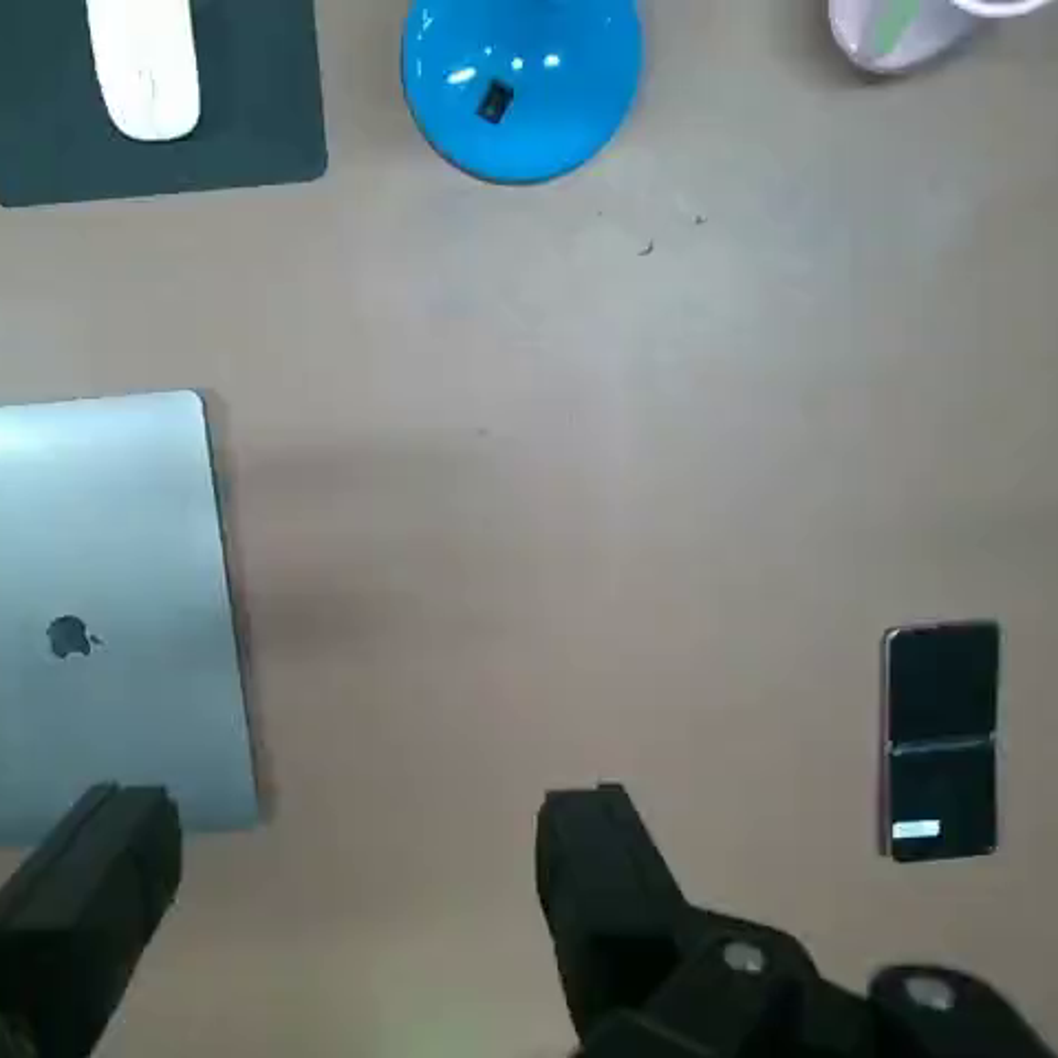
Question: Let's figure out how wide the phone is. [millimetres] Number only.
Answer: 76

Question: Quick one: depth of the silver laptop? [millimetres] Number only.
Answer: 549

Question: Let me check the distance from the silver laptop seen at 58,527 to the phone seen at 940,666. [millimetres] Number only.
Answer: 586

